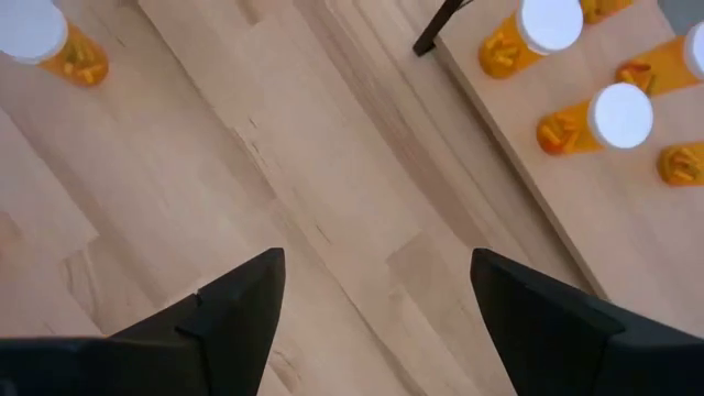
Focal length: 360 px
Less than 42 cm from the camera: is that where the spot at pixel column 308, row 271 is?
A. Yes B. No
-> A
depth of the spot at pixel column 311, row 21
A. 59.3 cm B. 32.7 cm
-> B
Is the spot at pixel column 462, row 193 more distant from the camera than 80 cm?
A. No B. Yes
-> A
Compared with the spot at pixel column 614, row 96, is the spot at pixel column 301, row 66 closer to the camera?
A. Yes B. No
-> B
In this picture, how far from the camera is the spot at pixel column 213, row 139?
A. 31.2 cm B. 17.9 cm
-> A
How far from the camera would you say the spot at pixel column 407, row 363 is?
A. 65.6 cm B. 33.0 cm C. 46.6 cm D. 23.5 cm
-> B
Next, the distance between the spot at pixel column 311, row 21 and the spot at pixel column 213, row 139.
A. 27.5 cm B. 14.1 cm
-> B
